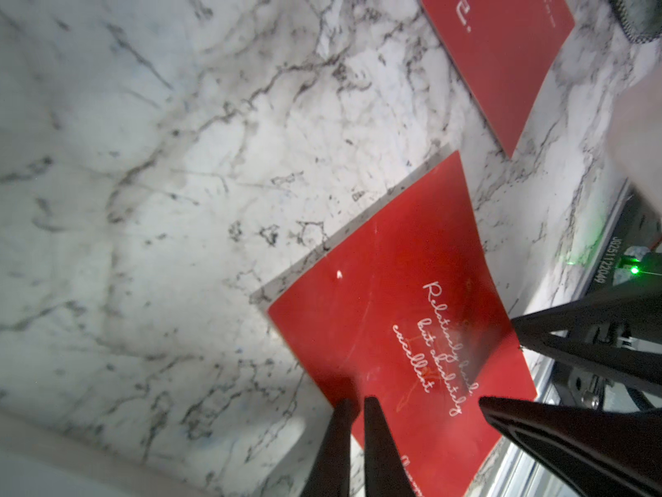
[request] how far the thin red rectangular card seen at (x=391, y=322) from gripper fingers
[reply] About 3.1 centimeters
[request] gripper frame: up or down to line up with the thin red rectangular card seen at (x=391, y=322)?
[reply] Up
